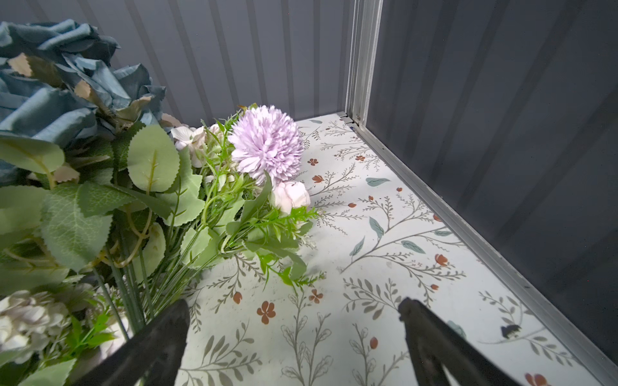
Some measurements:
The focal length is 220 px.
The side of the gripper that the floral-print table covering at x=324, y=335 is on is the right.
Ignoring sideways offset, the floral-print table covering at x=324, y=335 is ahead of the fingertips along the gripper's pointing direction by 4.5 cm.
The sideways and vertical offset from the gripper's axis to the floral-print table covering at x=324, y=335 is 2.4 cm right and 9.3 cm down.
